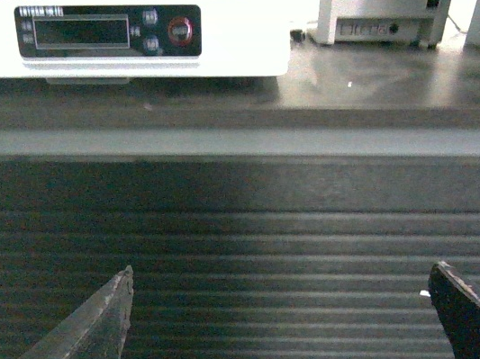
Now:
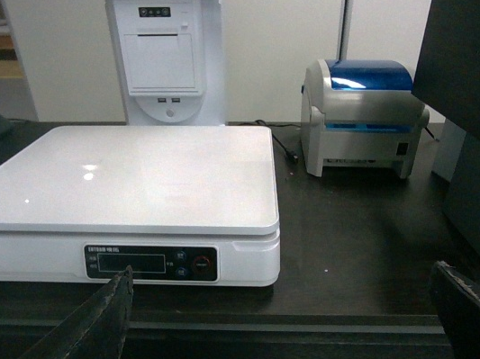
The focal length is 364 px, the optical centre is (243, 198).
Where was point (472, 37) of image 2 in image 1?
out of view
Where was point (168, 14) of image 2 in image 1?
out of view
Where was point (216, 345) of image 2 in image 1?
[202, 167]
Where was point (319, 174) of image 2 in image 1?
[331, 39]
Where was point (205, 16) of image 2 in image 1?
out of view
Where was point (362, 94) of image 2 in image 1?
out of view
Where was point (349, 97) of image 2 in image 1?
out of view
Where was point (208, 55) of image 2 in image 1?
out of view
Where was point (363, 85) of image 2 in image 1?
out of view
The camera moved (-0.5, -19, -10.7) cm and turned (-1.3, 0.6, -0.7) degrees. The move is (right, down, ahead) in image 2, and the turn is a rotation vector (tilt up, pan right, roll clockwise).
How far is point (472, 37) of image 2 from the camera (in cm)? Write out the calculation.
Same point in image 1: out of view, so can't triangulate
Estimated depth ≈ 35.1 cm
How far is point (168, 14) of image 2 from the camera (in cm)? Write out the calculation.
Same point in image 1: out of view, so can't triangulate
Estimated depth ≈ 54.0 cm
